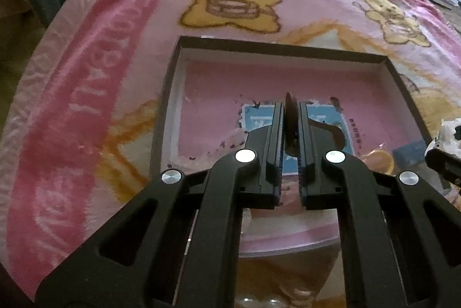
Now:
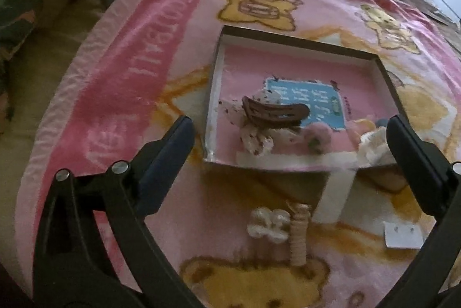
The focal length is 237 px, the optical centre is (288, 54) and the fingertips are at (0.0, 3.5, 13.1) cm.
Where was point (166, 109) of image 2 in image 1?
[112, 161]
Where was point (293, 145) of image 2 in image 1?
[283, 204]
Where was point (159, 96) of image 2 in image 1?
[103, 143]
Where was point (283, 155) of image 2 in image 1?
[271, 218]
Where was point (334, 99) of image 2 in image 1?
[338, 124]
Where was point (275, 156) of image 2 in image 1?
[259, 221]
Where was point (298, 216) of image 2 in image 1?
[297, 302]
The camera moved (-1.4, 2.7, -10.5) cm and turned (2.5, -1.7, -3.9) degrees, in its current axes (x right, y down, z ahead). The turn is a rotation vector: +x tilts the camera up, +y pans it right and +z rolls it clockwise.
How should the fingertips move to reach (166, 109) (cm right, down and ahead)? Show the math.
Same point in image 1: (112, 161)
Lens distortion: too large to triangulate
Depth ~ 26.8 cm
Right of the camera ~ -15.6 cm
Down from the camera ~ 7.1 cm
From the fingertips = (right, down, depth) - fingertips = (-15.6, 7.1, 26.8) - (0.0, 3.5, 13.1) = (-15.6, 3.6, 13.7) cm
Would the fingertips close on that exact spot? no
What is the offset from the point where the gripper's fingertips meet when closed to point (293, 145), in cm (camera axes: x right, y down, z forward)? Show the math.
Same point in image 1: (283, 204)
Lens distortion: too large to triangulate
Depth ~ 27.1 cm
Right of the camera ~ 0.5 cm
Down from the camera ~ 11.1 cm
From the fingertips = (right, down, depth) - fingertips = (0.5, 11.1, 27.1) - (0.0, 3.5, 13.1) = (0.5, 7.6, 14.0) cm
Would the fingertips close on that exact spot? no
